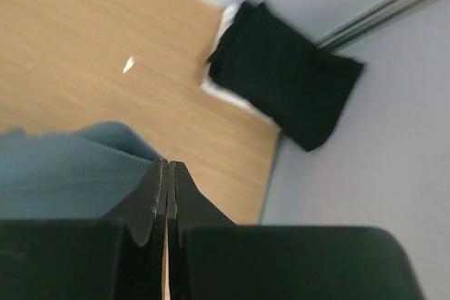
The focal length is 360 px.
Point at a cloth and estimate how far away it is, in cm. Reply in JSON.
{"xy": [300, 85], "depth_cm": 61.4}
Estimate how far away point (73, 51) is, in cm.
55.2
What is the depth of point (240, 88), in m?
0.569
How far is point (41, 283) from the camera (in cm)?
3.1
